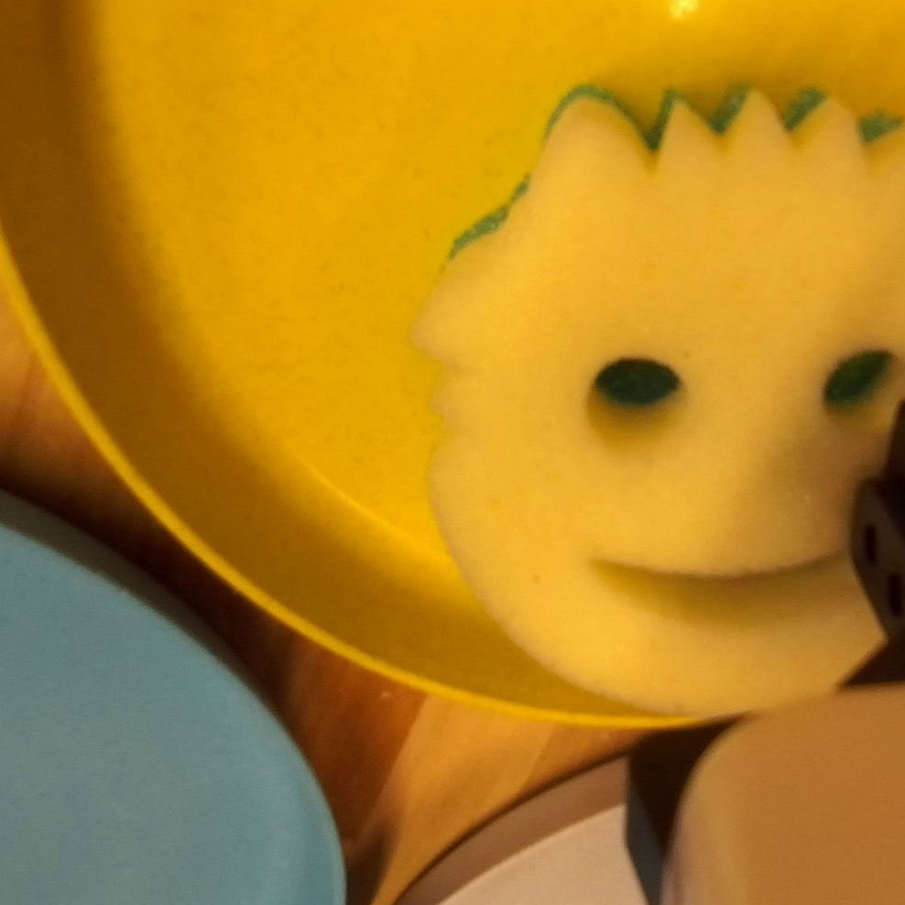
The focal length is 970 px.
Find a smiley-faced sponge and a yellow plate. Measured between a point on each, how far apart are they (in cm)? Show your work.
Smiley-faced sponge: pixel (647, 487), depth ≈ 15.1 cm
Yellow plate: pixel (225, 349), depth ≈ 17.1 cm
Gap in the image plane ≈ 7.6 cm
Depth gap = 17.1 − 15.1 = 2.0 cm
Total distance = √(gap in the image plane² + depth gap²) = √(7.6² + 2.0²) = 7.9 cm
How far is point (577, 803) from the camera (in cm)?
23.9
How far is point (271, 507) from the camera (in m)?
0.183
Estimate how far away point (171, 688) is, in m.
0.210
